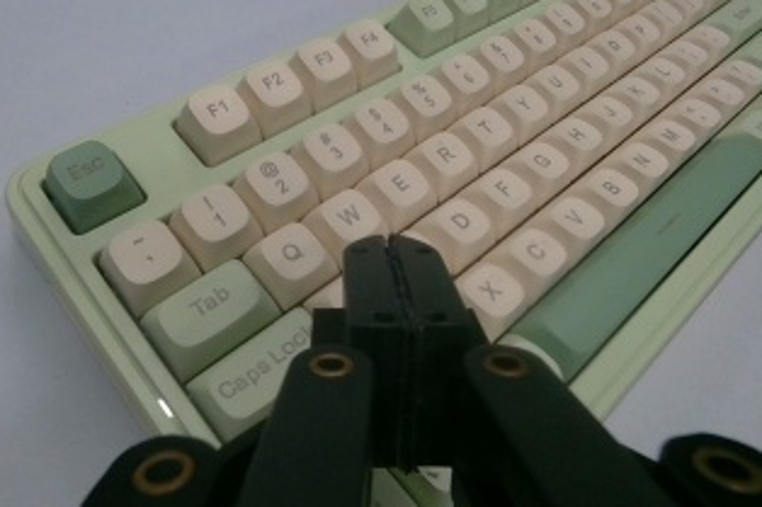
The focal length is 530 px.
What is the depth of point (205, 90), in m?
0.145
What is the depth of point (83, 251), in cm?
12.7
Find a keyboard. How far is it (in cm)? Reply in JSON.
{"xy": [566, 120], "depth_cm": 17.0}
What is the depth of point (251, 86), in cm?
14.9
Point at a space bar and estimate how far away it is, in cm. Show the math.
Location: (586, 306)
Edges: (617, 229), (663, 275)
Apparent size = sqrt((663 - 617)^2 + (275 - 229)^2) = 65 px
True size: about 1.7 cm
Depth = focal length * true size / apparent size = 530 * 1.7 / 65 = 13.9 cm
